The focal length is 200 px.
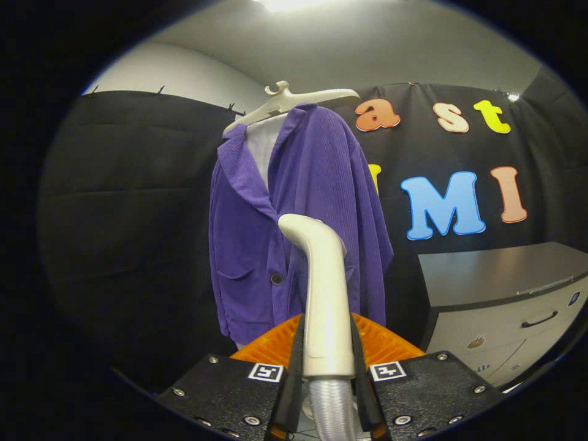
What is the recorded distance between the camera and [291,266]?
1.048ft

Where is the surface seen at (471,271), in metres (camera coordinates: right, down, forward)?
(0.378, 0.124, 0.294)

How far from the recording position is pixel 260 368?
6.3 cm

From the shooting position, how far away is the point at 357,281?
29.7cm

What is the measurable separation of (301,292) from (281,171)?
249mm

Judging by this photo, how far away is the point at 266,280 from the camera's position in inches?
14.00

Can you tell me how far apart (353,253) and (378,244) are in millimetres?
46

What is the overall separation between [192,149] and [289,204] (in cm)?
93.5

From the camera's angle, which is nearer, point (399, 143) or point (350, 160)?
point (350, 160)

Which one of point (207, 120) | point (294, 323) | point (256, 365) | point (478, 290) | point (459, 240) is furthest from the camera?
point (207, 120)

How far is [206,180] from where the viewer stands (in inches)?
40.15

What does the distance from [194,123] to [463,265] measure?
1433 millimetres

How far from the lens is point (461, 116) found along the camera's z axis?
583 millimetres

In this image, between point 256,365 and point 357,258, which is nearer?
point 256,365

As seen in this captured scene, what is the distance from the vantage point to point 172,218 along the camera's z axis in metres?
0.852

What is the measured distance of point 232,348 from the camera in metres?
0.904

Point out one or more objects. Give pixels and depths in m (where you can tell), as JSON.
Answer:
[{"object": "white hanger", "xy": [289, 101]}, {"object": "garment steamer", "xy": [324, 288], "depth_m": 0.119}, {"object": "drawer cabinet", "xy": [509, 300]}, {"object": "ribbed hose", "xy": [332, 410]}, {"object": "purple jacket", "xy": [301, 202], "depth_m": 0.326}]

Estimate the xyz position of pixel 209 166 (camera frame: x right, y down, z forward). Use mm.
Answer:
(-490, -348, 1044)
